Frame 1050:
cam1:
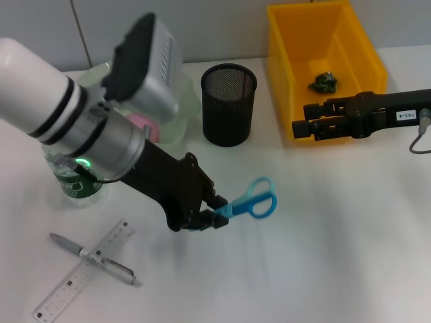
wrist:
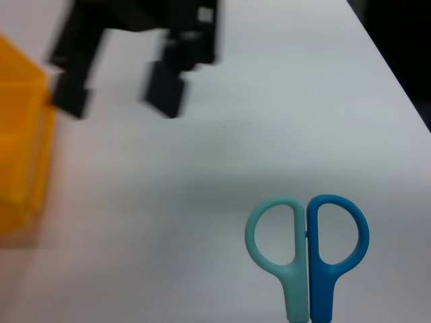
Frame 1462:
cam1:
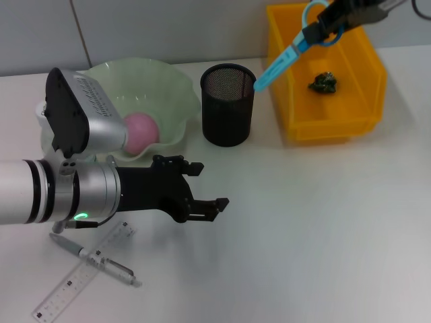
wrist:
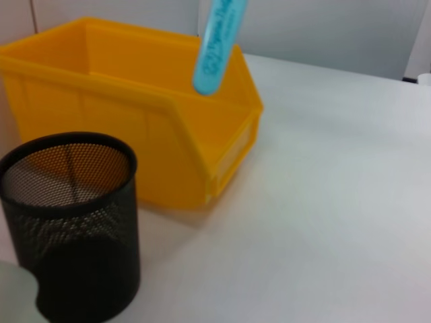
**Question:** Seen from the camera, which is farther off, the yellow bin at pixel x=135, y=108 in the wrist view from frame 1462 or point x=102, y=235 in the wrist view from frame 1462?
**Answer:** the yellow bin at pixel x=135, y=108 in the wrist view from frame 1462

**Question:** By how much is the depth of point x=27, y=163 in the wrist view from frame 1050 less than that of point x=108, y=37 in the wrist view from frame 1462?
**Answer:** 13.4 centimetres

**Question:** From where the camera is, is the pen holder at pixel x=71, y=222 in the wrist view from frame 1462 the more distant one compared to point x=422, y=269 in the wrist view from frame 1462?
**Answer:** nope

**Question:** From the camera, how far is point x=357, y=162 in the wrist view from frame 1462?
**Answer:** 46.2 centimetres

